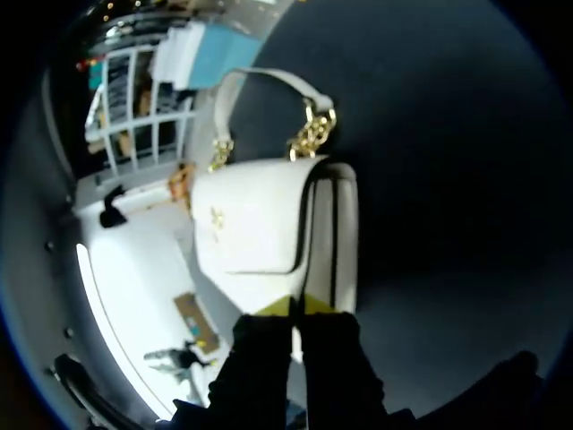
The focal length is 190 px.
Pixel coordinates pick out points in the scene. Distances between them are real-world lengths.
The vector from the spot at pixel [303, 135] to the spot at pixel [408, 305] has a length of 14 centimeters.
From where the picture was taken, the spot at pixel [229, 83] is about 17 centimeters away.
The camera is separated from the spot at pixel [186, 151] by 290 centimeters.
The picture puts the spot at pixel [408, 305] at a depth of 11 centimeters.
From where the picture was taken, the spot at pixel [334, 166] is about 11 centimeters away.
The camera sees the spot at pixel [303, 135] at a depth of 13 centimeters.
